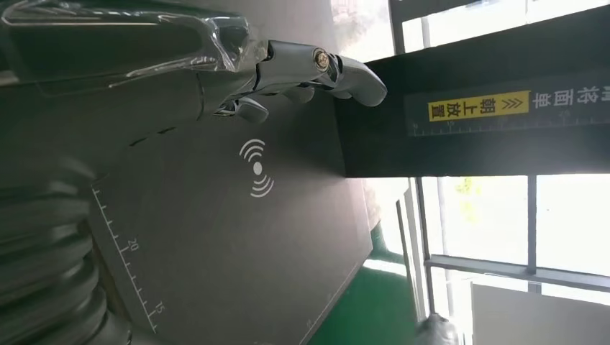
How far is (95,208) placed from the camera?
0.586ft

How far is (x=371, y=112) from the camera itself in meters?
0.40

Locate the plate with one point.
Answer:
[237,237]
